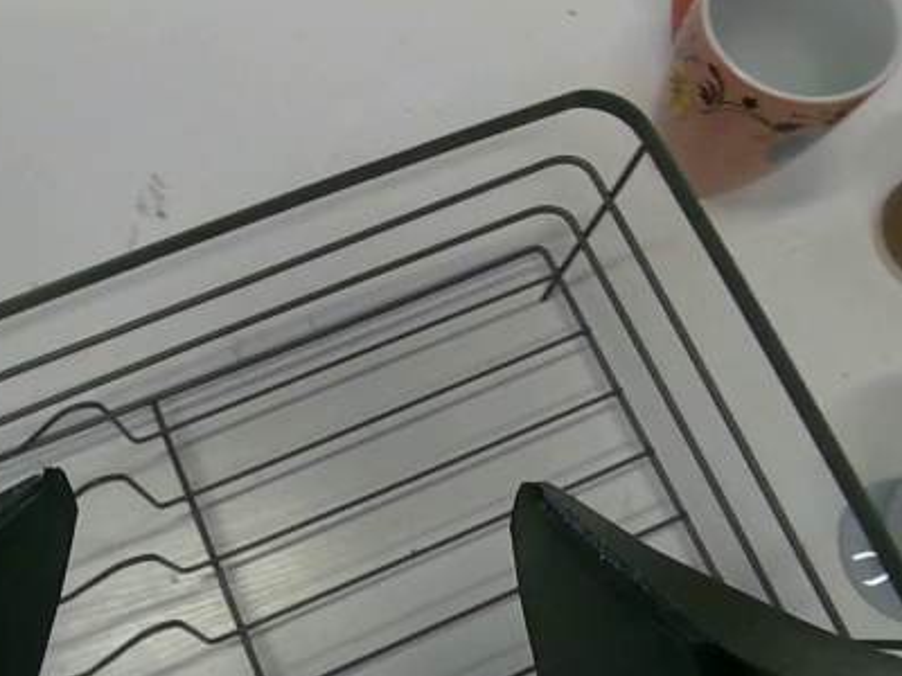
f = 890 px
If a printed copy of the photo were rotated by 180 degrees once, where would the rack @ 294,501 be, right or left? Right.
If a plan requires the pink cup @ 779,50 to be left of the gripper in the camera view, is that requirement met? No.
